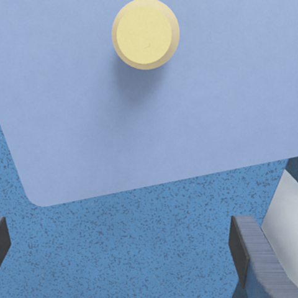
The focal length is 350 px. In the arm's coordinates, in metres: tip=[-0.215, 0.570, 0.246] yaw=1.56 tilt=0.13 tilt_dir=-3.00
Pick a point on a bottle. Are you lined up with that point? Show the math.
Bottle: pixel (145, 33)
Spot straight below the gripper: (141, 102)
Offset right in the image ≈ 0.006 m
Offset up in the image ≈ 0.059 m
Image right, in the arm's axes = (cos(yaw), sin(yaw)) = (cos(1.56), sin(1.56)) = (0.011, 1.000)
Image up, in the arm's axes = (-sin(yaw), cos(yaw)) = (-1.000, 0.011)
Move = offset right × image right + offset up × image up = 0.006 × (0.011, 1.000) + 0.059 × (-1.000, 0.011) = (-0.059, 0.007) m
New position = tip + move = (-0.215, 0.570) + (-0.059, 0.007) = (-0.274, 0.577) m
Distance to move = √((-0.059)² + 0.007²) = 0.059 m
Lined up (within 0.02 m)? 0.059 ≥ 0.02, so no
